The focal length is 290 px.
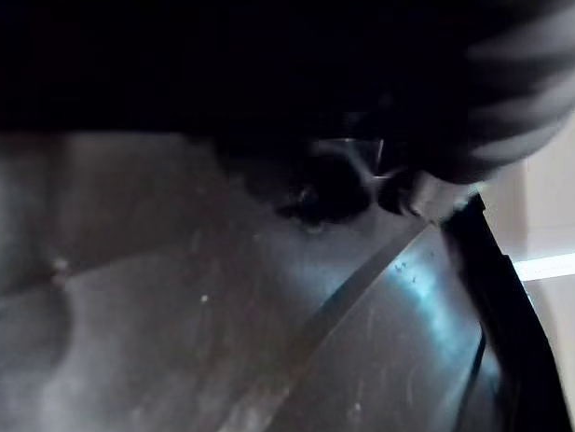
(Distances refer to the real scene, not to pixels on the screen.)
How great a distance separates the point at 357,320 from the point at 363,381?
0.018 metres

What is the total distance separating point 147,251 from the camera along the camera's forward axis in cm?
6.2

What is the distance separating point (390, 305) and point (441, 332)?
4.5 centimetres

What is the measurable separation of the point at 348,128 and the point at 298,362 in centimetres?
7.3

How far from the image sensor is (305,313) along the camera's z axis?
0.273 feet

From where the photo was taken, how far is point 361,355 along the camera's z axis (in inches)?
3.57

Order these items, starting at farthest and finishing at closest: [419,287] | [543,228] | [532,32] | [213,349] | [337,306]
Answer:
[543,228]
[419,287]
[337,306]
[213,349]
[532,32]

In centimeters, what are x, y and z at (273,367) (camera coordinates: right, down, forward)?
(-0.3, 3.8, 7.1)

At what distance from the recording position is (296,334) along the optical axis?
79 millimetres

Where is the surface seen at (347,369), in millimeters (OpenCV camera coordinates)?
(18, 46, 85)

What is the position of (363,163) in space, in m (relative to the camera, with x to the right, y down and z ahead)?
(0.026, -0.018, 0.101)

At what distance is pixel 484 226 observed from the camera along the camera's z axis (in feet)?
0.652

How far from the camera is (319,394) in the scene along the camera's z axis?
0.247ft

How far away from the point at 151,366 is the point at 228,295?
0.021 metres

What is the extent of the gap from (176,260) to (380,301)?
0.074 metres

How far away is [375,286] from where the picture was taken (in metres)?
0.104

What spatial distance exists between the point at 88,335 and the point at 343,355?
0.065 meters

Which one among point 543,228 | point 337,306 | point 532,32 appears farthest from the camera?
point 543,228

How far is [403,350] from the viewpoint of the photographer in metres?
0.107

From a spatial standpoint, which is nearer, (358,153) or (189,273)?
(189,273)

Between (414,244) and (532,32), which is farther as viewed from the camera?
(414,244)

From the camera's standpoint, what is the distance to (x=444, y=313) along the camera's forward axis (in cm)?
13.6

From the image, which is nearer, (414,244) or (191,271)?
(191,271)
